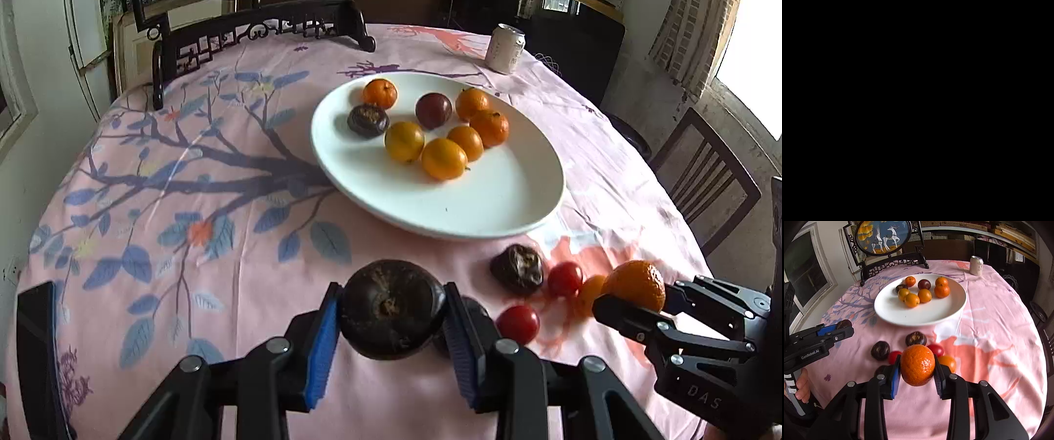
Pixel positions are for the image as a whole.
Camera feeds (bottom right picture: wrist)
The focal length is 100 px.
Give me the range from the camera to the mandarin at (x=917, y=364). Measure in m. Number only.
0.088
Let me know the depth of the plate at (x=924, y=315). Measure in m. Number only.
0.248
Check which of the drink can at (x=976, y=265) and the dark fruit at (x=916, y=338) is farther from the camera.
drink can
